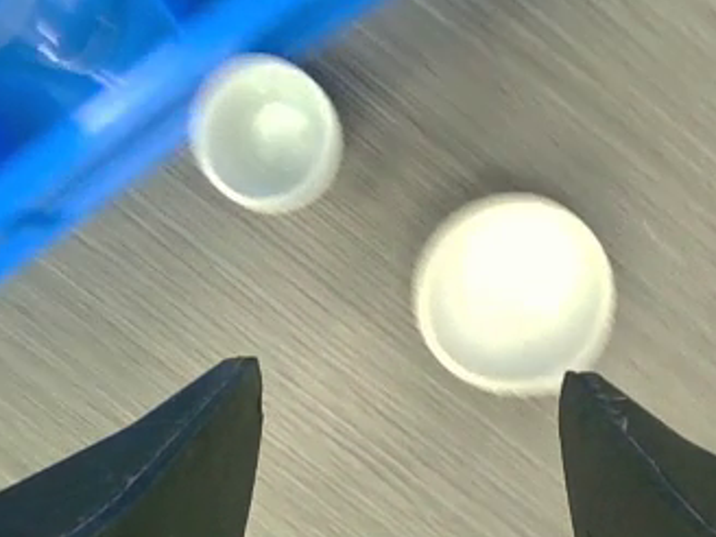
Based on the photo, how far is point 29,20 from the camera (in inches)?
11.94

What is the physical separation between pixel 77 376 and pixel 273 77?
137 millimetres

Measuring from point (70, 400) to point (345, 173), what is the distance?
5.22 inches

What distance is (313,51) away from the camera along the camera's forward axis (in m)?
0.299

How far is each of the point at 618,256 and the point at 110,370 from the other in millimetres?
189

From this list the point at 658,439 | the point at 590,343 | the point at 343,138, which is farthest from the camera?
the point at 343,138

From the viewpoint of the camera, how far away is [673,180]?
291mm

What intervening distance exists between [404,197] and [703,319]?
115 mm

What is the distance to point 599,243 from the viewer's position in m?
0.274

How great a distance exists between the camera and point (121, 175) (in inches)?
12.03

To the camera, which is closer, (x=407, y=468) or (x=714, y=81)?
(x=714, y=81)

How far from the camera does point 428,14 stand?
0.293m

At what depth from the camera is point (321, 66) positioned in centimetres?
29.9

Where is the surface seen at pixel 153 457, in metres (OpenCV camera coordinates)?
(-0.023, 0.022, 0.100)

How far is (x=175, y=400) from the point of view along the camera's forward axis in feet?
0.408

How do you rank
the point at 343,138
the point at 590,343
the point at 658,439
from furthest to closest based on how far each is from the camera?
1. the point at 343,138
2. the point at 590,343
3. the point at 658,439

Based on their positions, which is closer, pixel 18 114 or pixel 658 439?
pixel 658 439

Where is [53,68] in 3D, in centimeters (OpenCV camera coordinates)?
(-10.5, -6.9, 30.6)

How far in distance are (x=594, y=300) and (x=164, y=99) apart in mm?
149

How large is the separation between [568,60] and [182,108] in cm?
13.0

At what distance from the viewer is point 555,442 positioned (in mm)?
307

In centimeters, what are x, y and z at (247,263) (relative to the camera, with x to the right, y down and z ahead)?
(-3.9, -0.2, 31.0)

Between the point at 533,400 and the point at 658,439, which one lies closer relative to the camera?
the point at 658,439
